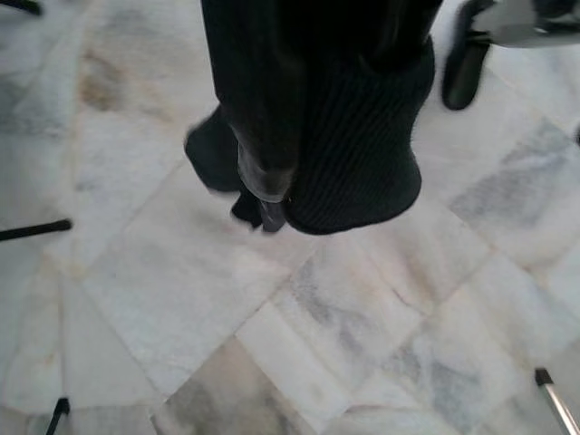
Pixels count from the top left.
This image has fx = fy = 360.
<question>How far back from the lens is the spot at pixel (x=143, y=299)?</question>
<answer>around 76.1cm</answer>
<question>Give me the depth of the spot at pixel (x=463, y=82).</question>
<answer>around 63.0cm</answer>
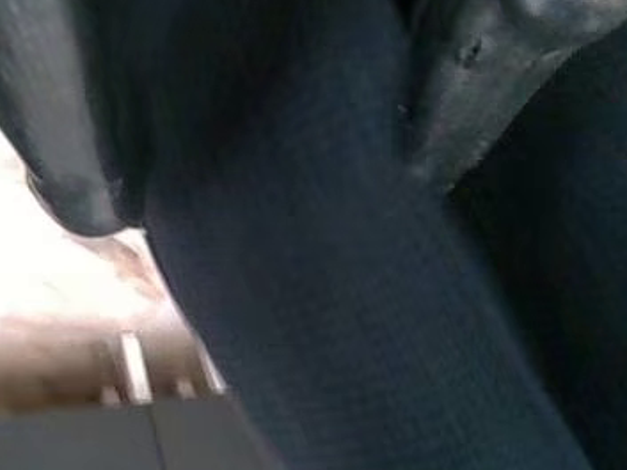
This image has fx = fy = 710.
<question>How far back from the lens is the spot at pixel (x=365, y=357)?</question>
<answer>around 9.0cm</answer>
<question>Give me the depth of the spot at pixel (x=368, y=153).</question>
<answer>around 8.4cm</answer>
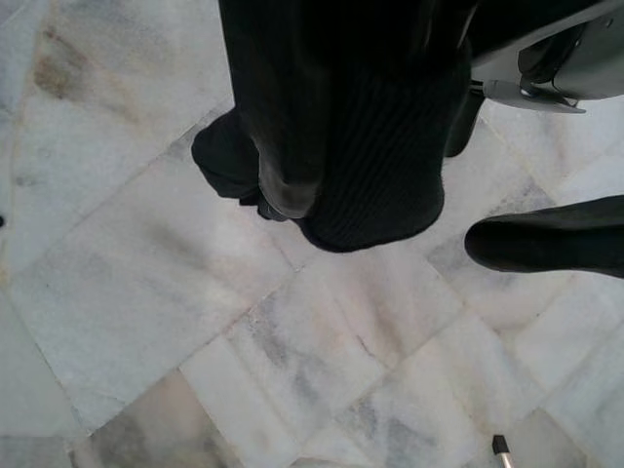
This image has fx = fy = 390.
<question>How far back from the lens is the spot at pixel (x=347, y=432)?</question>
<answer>around 75.8cm</answer>
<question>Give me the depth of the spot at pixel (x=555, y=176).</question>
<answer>around 69.6cm</answer>
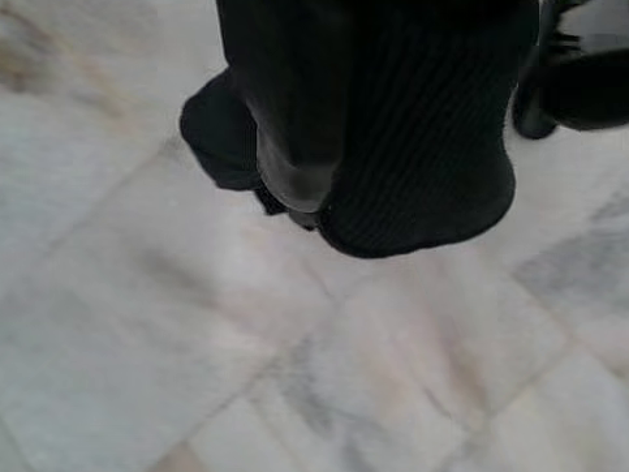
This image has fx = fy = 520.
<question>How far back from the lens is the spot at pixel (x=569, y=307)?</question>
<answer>around 70.6cm</answer>
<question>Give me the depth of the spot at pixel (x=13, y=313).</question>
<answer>around 72.5cm</answer>
